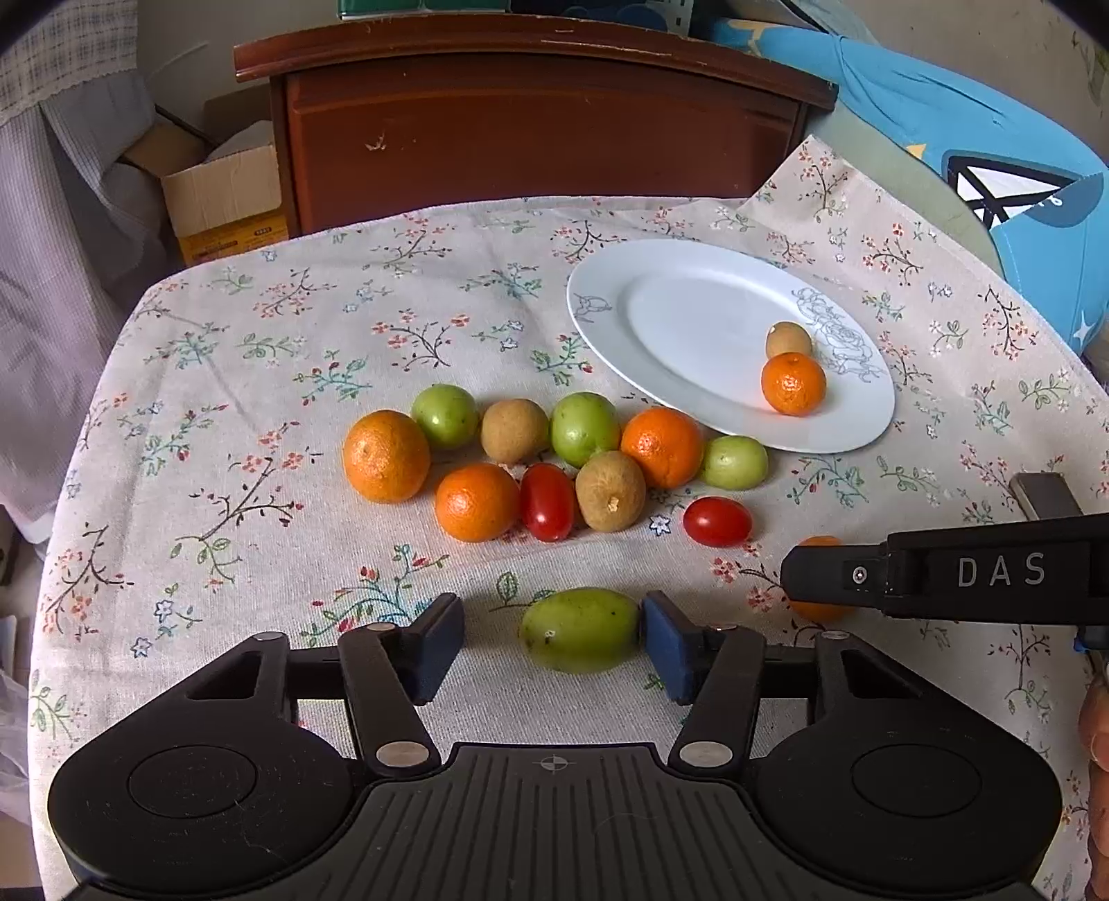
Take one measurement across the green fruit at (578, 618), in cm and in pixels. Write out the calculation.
Physical size ~ 2.6 cm
Edge pixels: (578, 588), (580, 674)
Size in the image = sqrt((580 - 578)**2 + (674 - 588)**2) = 86 px
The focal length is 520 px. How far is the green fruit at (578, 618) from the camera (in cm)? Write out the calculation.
Depth = focal length * physical size / size in the image = 520 * 2.6 / 86 = 15.7 cm
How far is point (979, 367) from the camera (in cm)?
28.4
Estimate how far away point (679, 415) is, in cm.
20.1
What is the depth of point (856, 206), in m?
0.352
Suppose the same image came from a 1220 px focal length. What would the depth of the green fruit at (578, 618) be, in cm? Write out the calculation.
Depth = focal length * physical size / size in the image = 1220 * 2.6 / 86 = 36.9 cm
